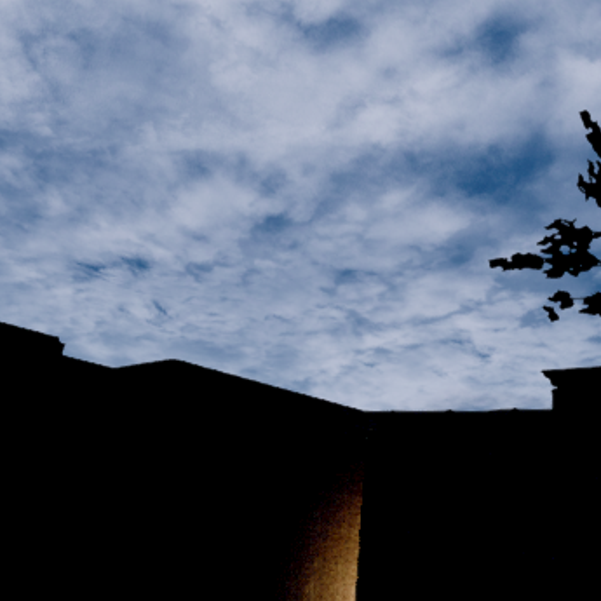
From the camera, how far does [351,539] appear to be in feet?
73.4

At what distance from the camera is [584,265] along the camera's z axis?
4.26 m

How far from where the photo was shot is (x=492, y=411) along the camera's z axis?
127ft

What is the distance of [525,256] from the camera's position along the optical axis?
179 inches

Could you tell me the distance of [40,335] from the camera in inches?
1373

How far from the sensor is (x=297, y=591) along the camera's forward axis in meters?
20.4

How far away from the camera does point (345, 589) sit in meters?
21.9

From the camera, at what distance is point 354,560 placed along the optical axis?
73.3ft
